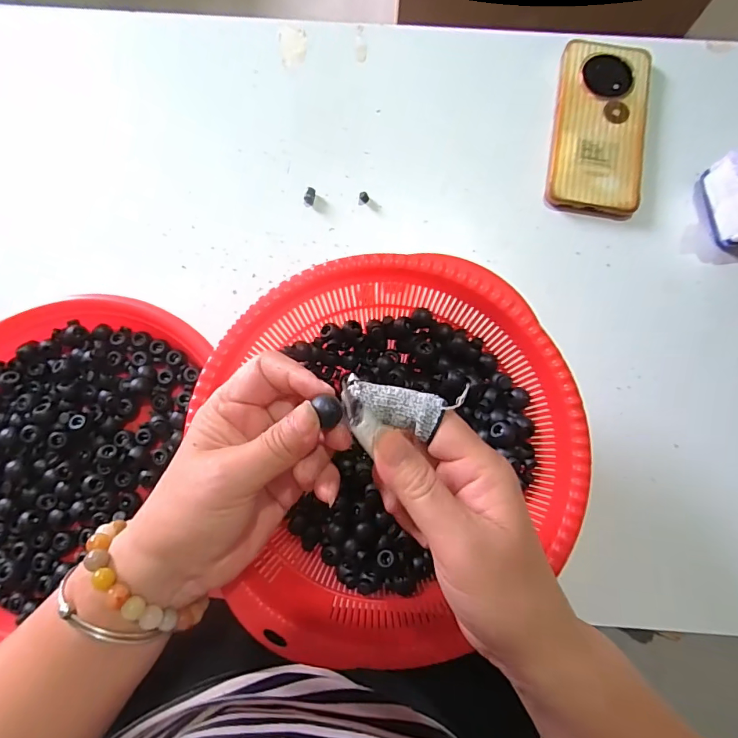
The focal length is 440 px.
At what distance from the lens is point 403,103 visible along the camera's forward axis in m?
0.40

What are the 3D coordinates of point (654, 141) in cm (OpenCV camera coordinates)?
(25.1, -20.0, 39.2)

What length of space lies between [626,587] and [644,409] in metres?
0.20

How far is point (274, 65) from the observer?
0.41 metres

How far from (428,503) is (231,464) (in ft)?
0.29

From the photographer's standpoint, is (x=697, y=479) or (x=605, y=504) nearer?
(x=697, y=479)

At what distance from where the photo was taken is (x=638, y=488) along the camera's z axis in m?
0.49

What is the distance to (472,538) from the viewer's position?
0.582ft

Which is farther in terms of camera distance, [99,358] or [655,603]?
[655,603]

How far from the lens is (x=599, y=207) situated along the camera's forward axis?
14.88 inches

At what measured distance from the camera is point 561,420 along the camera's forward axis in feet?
0.90

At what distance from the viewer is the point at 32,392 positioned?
0.34 m

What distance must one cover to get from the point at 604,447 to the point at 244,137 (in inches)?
19.98

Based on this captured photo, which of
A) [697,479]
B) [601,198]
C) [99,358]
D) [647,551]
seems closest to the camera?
[99,358]

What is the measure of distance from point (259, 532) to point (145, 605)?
0.194ft

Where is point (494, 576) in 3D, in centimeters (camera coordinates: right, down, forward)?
(4.9, 8.2, 17.6)

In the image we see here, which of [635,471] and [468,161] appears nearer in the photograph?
[468,161]

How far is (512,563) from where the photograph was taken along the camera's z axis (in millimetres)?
179

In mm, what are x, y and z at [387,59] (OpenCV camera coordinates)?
(16, -285, 407)

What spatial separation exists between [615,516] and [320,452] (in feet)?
1.46

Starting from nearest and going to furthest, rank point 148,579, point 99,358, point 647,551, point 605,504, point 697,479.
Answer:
point 148,579
point 99,358
point 697,479
point 647,551
point 605,504

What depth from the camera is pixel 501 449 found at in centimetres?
29.1

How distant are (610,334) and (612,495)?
187mm
